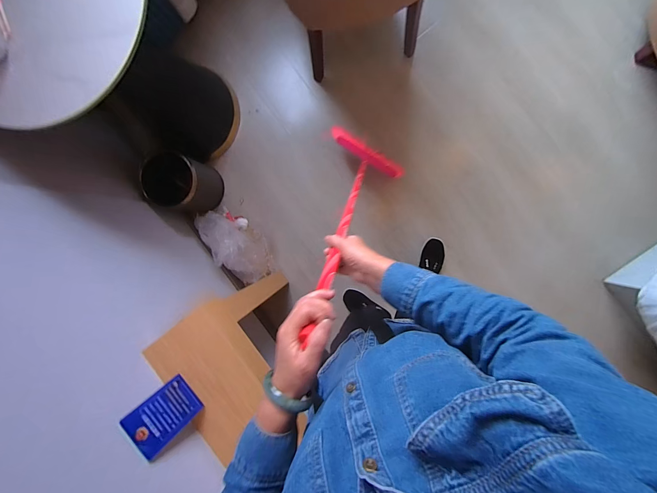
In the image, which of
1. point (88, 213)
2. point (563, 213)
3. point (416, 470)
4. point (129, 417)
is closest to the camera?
point (416, 470)

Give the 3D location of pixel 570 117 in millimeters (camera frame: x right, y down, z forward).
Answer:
(917, -490, 1115)

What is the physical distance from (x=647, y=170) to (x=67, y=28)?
5.843 feet

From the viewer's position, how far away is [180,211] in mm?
1249

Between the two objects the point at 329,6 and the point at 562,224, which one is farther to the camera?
the point at 562,224

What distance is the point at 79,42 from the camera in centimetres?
70.5

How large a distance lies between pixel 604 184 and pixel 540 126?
0.316 meters

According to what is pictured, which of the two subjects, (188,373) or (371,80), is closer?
(188,373)

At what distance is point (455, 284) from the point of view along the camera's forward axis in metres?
0.418

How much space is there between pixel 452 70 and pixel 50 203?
1414 millimetres

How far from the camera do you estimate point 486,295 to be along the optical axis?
384mm

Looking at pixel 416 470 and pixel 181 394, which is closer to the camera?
pixel 416 470

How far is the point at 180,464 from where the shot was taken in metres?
0.680

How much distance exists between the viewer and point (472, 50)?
1.150 metres

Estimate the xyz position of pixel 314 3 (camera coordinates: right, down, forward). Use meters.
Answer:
(-0.041, -0.731, 0.884)

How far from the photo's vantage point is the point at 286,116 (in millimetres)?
1316

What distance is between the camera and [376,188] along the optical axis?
1.229 metres

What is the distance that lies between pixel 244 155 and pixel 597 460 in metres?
1.423

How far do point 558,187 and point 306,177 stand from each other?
103.5 centimetres

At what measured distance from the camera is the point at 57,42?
672 mm

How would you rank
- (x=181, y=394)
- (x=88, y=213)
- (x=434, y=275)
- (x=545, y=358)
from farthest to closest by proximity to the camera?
1. (x=88, y=213)
2. (x=181, y=394)
3. (x=434, y=275)
4. (x=545, y=358)

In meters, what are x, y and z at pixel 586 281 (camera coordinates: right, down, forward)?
(1.005, 0.137, 1.146)

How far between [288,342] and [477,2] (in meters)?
1.419
